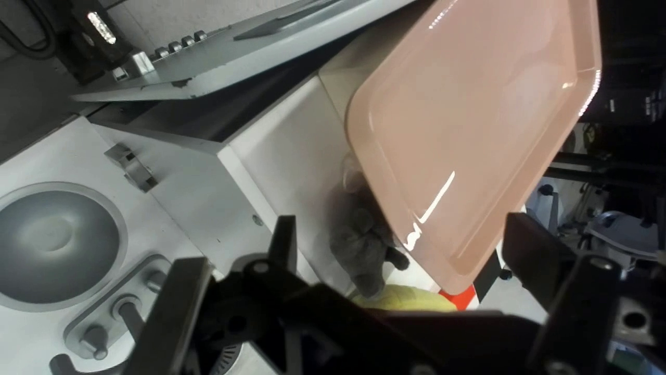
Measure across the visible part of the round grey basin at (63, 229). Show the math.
Real span ≈ 15.9 cm
Edges: (63, 183), (63, 308)
Apparent span = 308 − 183 = 125 px
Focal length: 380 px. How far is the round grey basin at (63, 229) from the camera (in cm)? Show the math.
Depth = focal length × real span ÷ apparent span = 380 × 15.9 ÷ 125 = 48.3 cm
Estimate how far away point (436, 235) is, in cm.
21.2
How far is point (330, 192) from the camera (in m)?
0.237
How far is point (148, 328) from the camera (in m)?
0.092
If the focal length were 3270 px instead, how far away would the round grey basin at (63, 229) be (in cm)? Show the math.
Depth = focal length × real span ÷ apparent span = 3270 × 15.9 ÷ 125 = 415.9 cm
